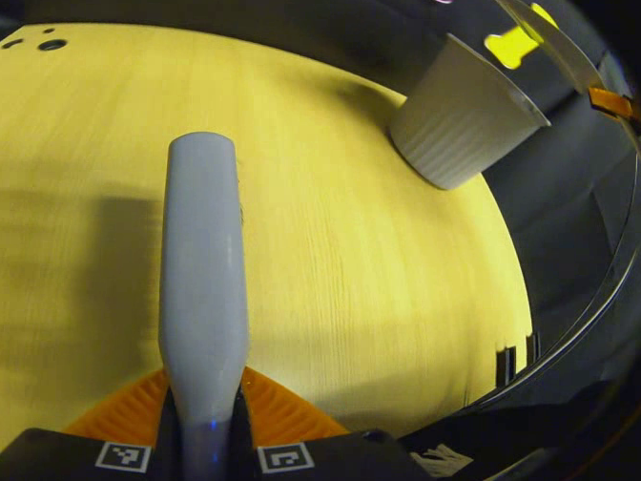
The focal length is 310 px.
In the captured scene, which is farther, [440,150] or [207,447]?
[440,150]

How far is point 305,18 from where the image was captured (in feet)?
1.220

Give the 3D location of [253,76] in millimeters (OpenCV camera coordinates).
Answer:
(-71, -246, 347)

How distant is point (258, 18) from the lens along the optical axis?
36.1 cm

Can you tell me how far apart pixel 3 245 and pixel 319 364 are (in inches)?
9.83

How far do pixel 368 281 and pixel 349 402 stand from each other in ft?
0.384

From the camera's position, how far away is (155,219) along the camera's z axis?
7.60 inches

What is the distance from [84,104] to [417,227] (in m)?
0.389

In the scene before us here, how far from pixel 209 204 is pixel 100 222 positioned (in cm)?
11.5

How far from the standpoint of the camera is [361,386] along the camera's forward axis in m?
0.221

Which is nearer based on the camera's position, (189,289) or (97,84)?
(189,289)

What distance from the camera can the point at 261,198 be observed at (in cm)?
25.3

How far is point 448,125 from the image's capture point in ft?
1.084

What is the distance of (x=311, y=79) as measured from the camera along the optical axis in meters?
0.411

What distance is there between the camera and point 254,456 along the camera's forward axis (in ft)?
0.225

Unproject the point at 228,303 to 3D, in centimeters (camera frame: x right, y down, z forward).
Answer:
(-3.3, 2.7, 10.7)

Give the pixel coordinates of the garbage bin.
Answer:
[461,120]

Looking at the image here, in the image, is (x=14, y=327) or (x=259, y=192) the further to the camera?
(x=259, y=192)
